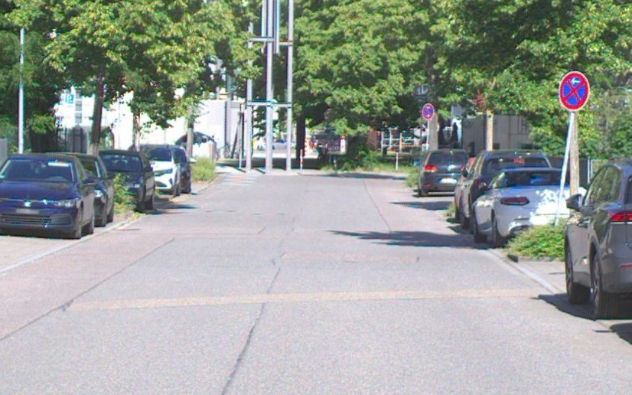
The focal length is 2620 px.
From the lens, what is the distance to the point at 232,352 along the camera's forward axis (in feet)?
70.5

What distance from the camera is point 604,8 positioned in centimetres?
4097

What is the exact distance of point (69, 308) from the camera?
26996 millimetres

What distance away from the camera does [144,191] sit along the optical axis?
58.2m

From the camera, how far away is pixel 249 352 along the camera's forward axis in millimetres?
21489

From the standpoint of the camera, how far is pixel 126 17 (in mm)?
54947

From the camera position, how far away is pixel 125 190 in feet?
172

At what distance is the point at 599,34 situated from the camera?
40.6m

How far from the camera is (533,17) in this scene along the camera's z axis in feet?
133
